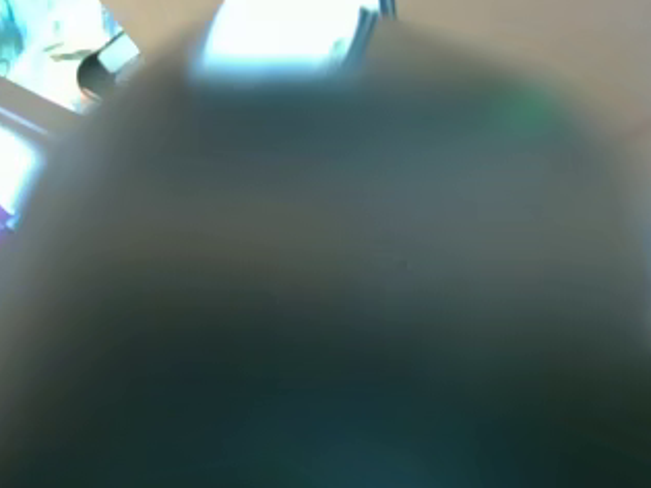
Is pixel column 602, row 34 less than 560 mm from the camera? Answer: nope
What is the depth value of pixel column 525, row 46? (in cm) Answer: approximately 83.8 cm
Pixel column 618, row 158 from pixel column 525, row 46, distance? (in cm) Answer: approximately 19.8 cm
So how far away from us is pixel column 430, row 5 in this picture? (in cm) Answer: approximately 82.0 cm
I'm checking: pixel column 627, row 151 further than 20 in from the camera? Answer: yep
